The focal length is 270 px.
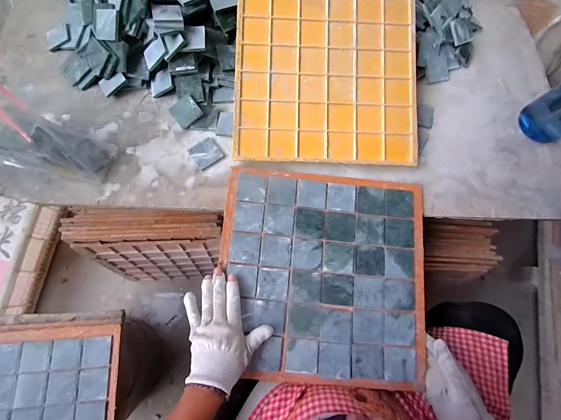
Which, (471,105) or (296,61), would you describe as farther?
(471,105)

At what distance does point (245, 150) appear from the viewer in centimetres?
45.9

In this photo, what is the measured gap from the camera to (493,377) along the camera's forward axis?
427 mm

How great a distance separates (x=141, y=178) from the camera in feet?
1.491

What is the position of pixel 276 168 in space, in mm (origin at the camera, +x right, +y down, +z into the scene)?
(-8, -75, 471)

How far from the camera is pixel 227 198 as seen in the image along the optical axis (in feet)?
1.484

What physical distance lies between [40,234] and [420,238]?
3.224ft

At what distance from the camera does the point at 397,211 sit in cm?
46.4

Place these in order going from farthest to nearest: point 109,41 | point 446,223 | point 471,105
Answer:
1. point 446,223
2. point 471,105
3. point 109,41

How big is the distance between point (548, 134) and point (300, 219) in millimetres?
529

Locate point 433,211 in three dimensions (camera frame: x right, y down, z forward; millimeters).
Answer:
(269, 2, 480)

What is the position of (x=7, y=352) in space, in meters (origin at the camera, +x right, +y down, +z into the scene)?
(-0.464, 0.242, 0.433)

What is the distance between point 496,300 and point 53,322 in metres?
1.235

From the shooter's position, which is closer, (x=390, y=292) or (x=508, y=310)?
(x=390, y=292)

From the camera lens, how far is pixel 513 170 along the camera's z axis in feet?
1.719

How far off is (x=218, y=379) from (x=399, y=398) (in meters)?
0.294

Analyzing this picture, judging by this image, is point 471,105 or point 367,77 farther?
point 471,105

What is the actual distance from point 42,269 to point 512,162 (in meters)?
1.224

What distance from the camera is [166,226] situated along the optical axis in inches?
22.49

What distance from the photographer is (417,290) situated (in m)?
0.446

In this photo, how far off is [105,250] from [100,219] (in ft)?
0.252

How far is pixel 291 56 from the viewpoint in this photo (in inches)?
18.46

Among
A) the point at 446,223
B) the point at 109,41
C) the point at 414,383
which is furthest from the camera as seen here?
the point at 446,223
